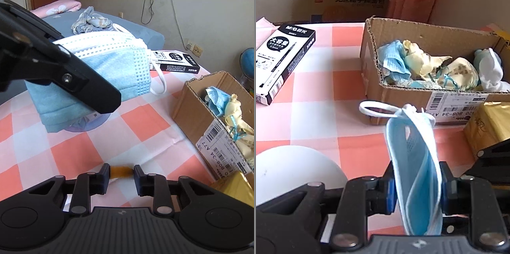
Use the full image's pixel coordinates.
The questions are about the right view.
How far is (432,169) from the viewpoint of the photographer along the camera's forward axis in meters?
0.12

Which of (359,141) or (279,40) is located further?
(279,40)

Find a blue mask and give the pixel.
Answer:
(419, 170)

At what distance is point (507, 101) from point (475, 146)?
7.2 centimetres

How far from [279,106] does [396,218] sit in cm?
19.8

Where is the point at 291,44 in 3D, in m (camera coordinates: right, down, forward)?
(-0.142, -0.121, 0.347)

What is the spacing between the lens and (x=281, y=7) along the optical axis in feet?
3.62

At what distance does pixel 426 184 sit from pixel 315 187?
5.0 centimetres

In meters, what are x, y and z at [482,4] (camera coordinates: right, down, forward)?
(0.274, -0.346, 0.603)

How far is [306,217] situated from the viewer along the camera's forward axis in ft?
0.26

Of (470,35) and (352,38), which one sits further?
(352,38)

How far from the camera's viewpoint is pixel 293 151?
19.4 cm

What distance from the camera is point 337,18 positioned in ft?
3.25

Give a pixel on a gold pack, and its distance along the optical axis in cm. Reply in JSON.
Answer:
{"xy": [502, 124], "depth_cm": 25.7}

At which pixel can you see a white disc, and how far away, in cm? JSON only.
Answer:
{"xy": [284, 177], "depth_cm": 18.0}

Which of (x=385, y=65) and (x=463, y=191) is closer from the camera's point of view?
(x=463, y=191)

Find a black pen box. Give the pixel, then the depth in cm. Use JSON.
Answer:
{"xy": [271, 63], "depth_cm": 31.7}

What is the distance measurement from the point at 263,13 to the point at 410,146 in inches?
51.57

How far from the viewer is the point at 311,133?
289 mm

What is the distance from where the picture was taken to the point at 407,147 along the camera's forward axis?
0.414ft

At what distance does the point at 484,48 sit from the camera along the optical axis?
384mm
